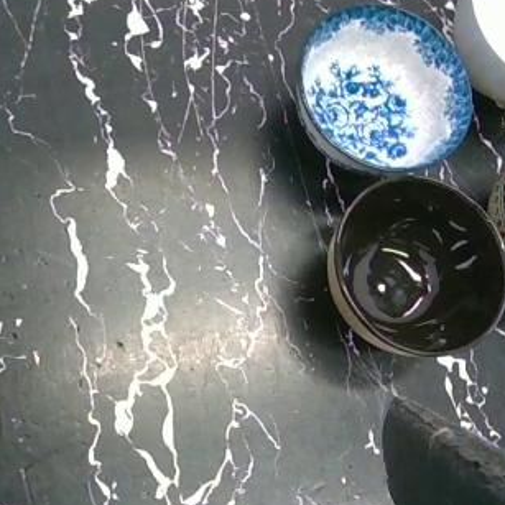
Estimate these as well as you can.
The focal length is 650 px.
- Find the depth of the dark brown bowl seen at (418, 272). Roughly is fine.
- about 42cm
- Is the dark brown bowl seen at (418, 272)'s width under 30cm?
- yes
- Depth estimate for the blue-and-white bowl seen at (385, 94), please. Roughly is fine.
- about 45cm
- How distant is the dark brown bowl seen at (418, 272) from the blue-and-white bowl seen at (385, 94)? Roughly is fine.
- about 13cm
